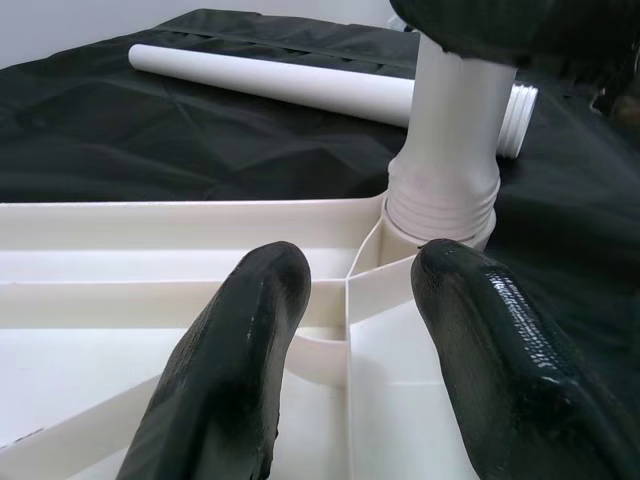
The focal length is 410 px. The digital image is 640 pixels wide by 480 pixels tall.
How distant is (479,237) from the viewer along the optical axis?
0.179 metres

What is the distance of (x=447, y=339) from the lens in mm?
79

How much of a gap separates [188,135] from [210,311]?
0.965 ft

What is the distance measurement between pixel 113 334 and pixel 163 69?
307 mm

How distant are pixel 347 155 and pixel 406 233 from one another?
127mm

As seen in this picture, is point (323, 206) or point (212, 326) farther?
point (323, 206)

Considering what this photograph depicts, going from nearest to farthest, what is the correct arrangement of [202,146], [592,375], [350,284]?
[592,375] → [350,284] → [202,146]

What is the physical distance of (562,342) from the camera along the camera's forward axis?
0.060 metres

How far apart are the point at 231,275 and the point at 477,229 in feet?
0.423

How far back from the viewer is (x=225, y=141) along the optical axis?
0.321m

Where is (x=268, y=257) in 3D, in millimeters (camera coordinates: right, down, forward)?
(-11, 4, 86)

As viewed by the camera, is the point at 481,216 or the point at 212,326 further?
the point at 481,216

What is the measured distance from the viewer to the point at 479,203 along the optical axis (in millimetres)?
169

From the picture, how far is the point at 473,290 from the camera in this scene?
6.9 centimetres

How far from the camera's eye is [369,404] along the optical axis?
14.0 cm

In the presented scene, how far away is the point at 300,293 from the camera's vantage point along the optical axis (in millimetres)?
94

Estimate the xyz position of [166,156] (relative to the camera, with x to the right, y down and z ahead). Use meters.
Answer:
(-0.117, -0.062, 0.305)

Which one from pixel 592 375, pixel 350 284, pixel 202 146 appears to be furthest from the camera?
pixel 202 146

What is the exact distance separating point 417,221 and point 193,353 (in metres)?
0.131

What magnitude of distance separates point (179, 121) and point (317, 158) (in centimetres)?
14.3

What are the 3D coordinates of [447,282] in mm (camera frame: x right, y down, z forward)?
(24, 8, 78)

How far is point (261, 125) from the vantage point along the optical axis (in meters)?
0.340

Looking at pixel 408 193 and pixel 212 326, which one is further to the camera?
pixel 408 193
